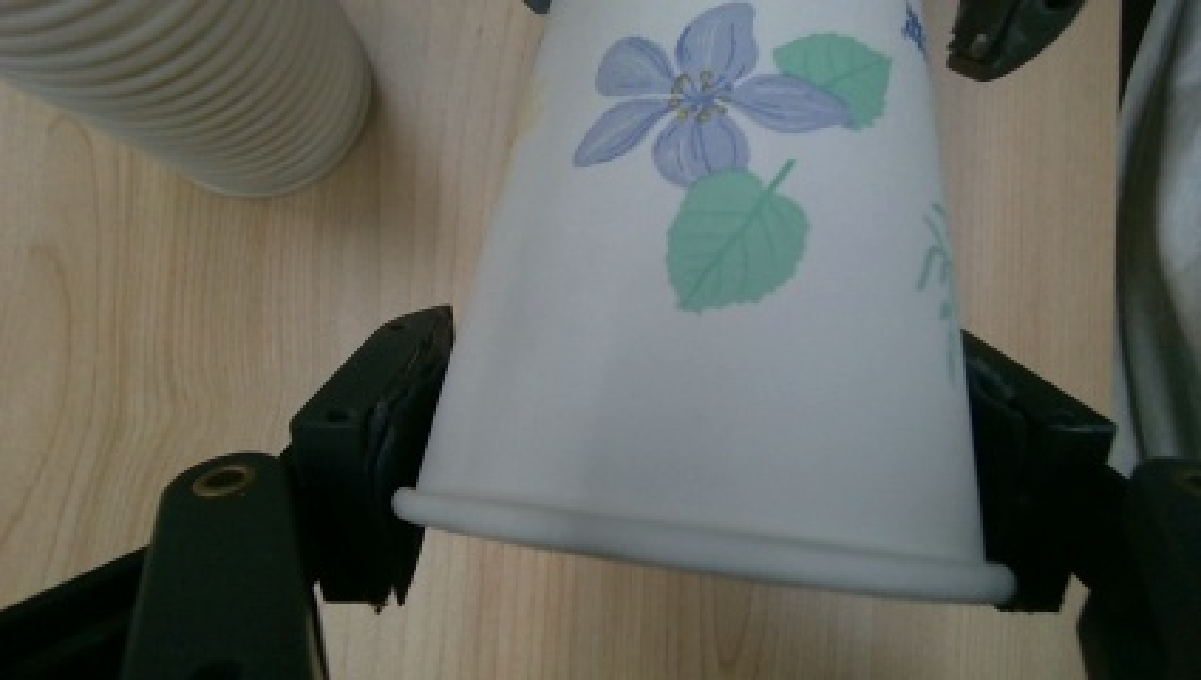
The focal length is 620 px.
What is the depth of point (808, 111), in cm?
6.3
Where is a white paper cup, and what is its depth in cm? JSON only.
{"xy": [222, 80], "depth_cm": 13.6}
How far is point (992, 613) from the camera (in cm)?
19.8
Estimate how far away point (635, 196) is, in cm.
6.3
